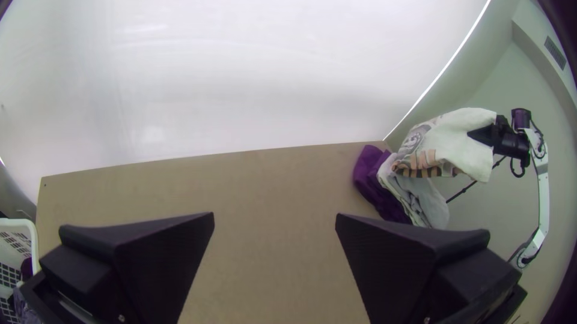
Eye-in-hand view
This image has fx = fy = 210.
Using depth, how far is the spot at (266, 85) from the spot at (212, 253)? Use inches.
Estimated: 17.1 in.
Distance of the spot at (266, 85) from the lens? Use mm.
Approximately 532 mm.
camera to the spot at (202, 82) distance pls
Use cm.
Roughly 45.1 cm.
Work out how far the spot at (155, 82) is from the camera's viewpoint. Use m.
That's 0.396 m.
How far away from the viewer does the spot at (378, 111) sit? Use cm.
83.6 cm from the camera.
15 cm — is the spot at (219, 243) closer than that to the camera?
No
